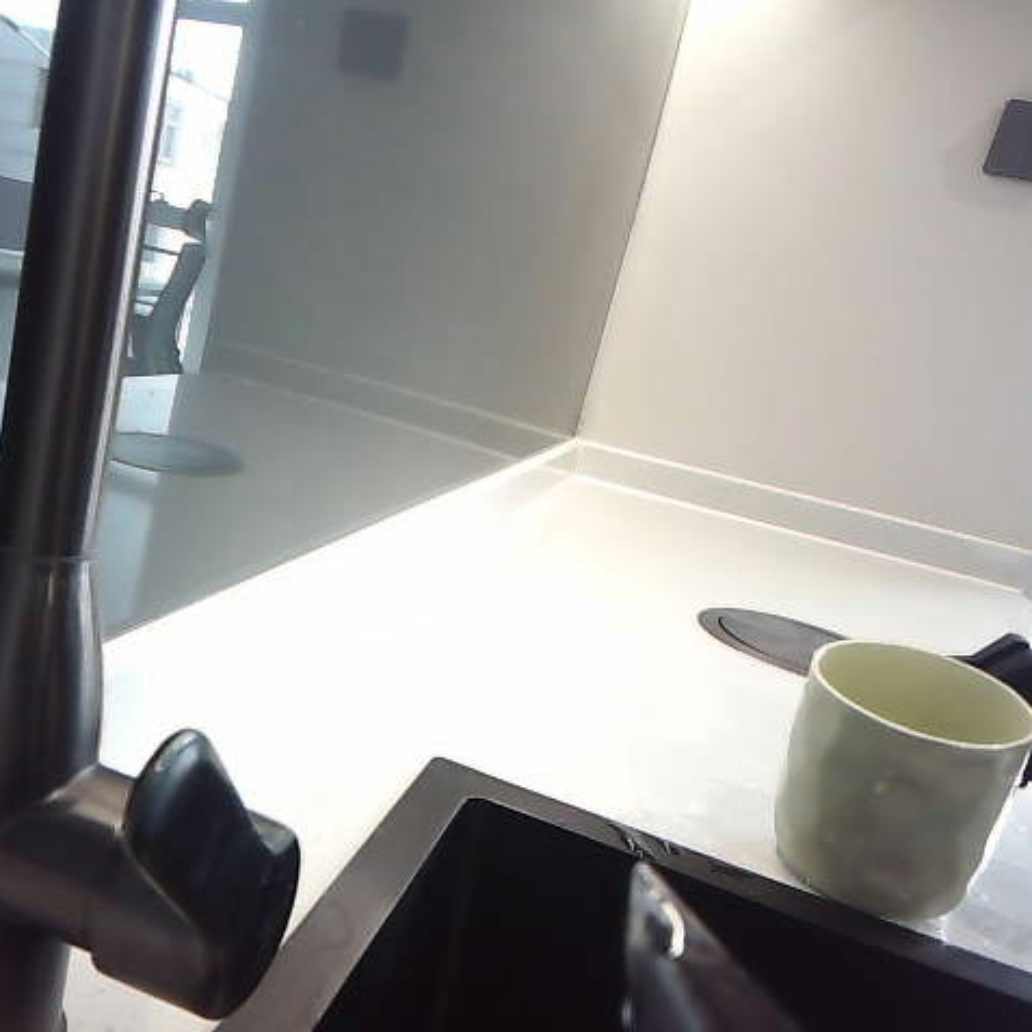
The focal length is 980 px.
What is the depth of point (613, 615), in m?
0.768
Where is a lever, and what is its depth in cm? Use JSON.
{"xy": [191, 870], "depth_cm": 17.4}
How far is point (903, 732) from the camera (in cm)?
40.9
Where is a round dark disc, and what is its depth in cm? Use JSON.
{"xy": [773, 634], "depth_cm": 79.5}
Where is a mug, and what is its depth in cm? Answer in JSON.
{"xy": [901, 779], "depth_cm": 41.2}
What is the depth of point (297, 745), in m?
0.455
